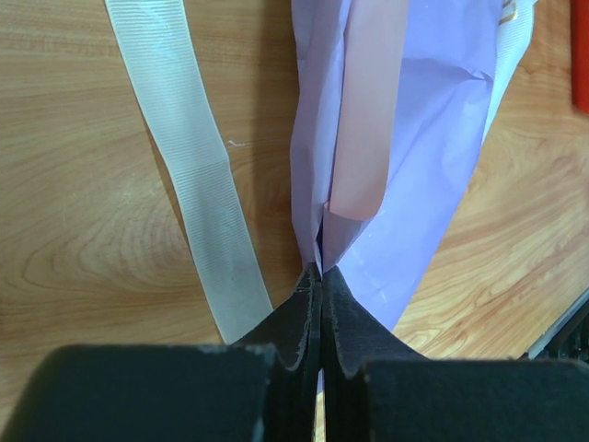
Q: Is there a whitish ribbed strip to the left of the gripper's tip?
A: Yes, a whitish ribbed strip lies to the left of it.
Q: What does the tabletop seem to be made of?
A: It seems to be made of wood, or something with a wood-grain finish.
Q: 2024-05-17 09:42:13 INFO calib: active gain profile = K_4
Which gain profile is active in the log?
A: The active gain profile is K_4.
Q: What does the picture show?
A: A dark gripper is pinching a lilac sheet of material with a pale pink strip on it, next to a whitish ribbed ribbon on a wood-grain surface.
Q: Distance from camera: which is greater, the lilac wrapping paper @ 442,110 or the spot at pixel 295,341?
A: the lilac wrapping paper @ 442,110
